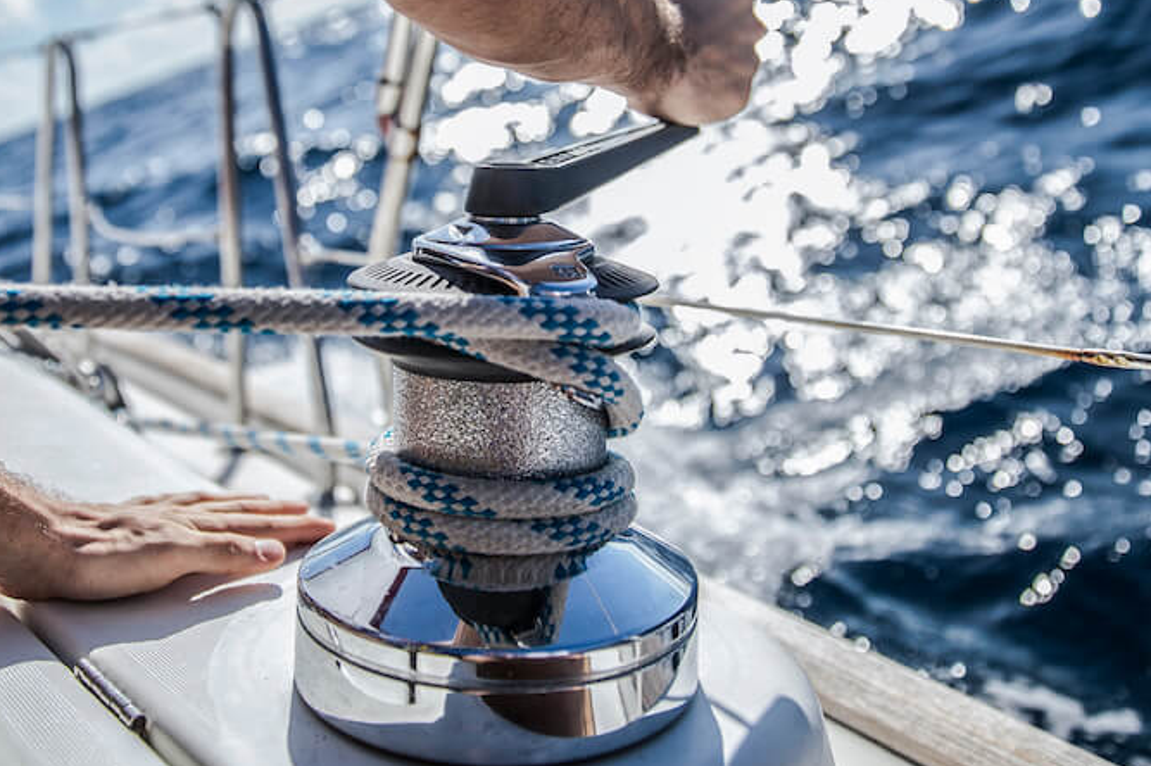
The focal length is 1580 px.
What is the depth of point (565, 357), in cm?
55.2
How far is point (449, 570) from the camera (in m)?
0.58
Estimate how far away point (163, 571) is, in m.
0.71
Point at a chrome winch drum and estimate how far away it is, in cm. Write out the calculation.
Pixel: (497, 428)
Edges: (482, 765), (523, 164)
Apparent span = √((523 − 482)² + (765 − 164)²) = 602 px
Physical span ≈ 22.0 cm
Distance = focal length × physical span ÷ apparent span = 1580 × 22.0 ÷ 602 = 57.7 cm
